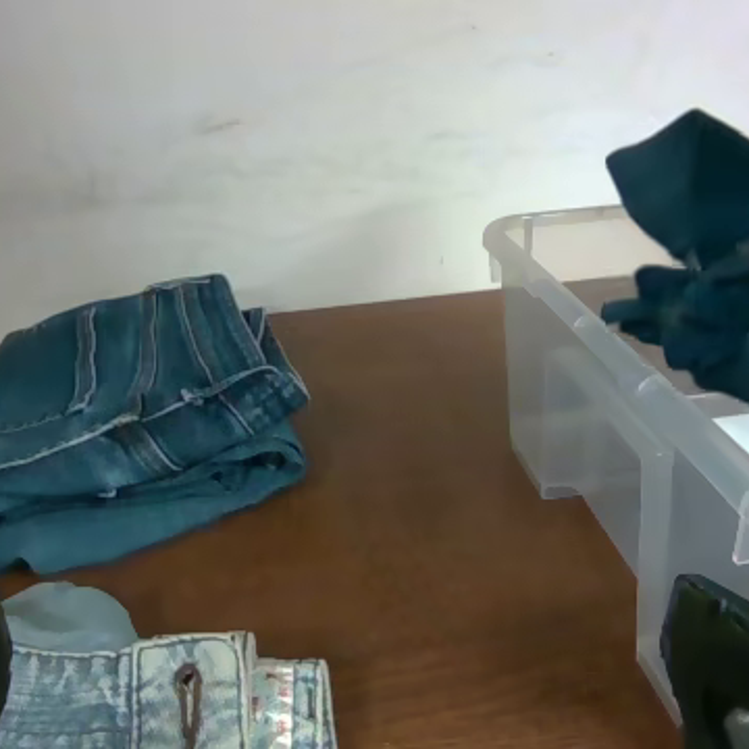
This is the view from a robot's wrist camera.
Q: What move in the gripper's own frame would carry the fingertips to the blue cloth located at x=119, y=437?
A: 12.2 cm left, 12.2 cm down, 24.7 cm forward.
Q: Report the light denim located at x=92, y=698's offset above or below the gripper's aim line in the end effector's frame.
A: 14.0 cm down.
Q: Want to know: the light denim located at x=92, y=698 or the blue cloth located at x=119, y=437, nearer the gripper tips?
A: The light denim.
